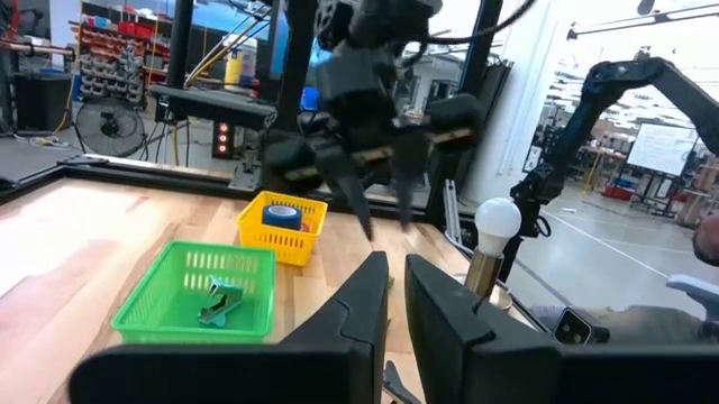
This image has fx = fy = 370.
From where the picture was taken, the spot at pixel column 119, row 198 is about 662 mm away.
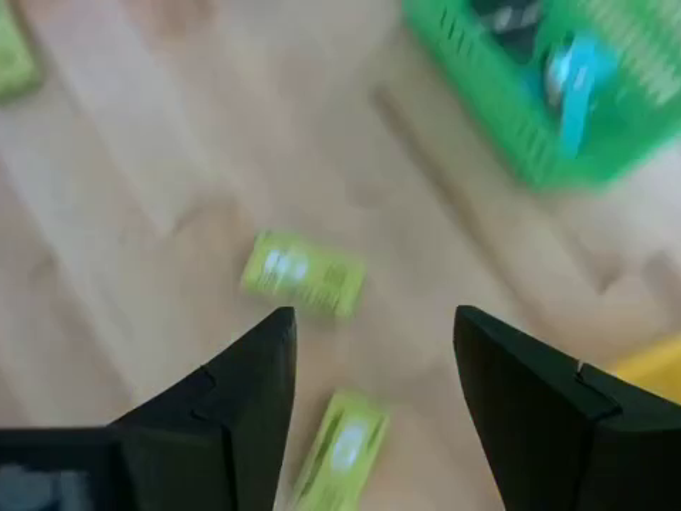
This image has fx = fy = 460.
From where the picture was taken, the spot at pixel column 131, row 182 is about 233 mm away.
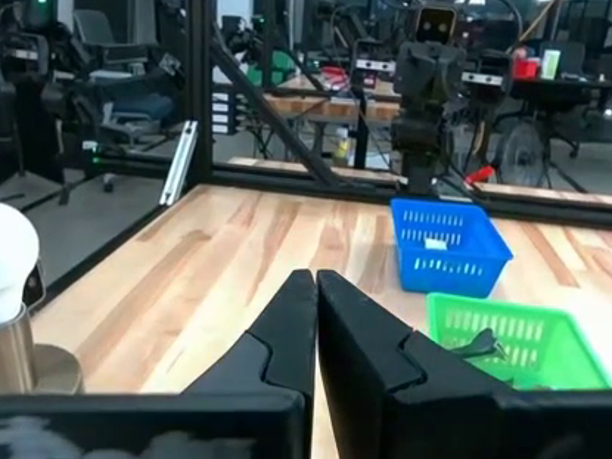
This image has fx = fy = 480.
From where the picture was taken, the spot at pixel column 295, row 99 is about 1803 mm away.
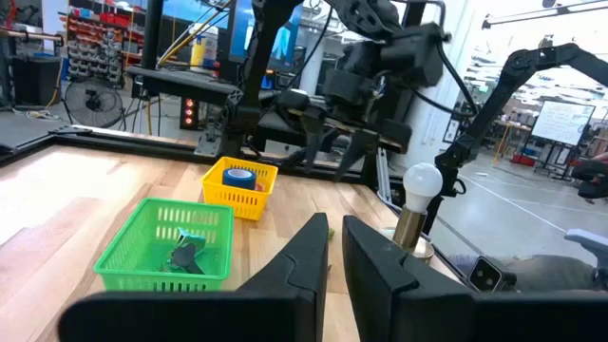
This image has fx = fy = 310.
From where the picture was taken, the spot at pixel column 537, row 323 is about 36 mm away.
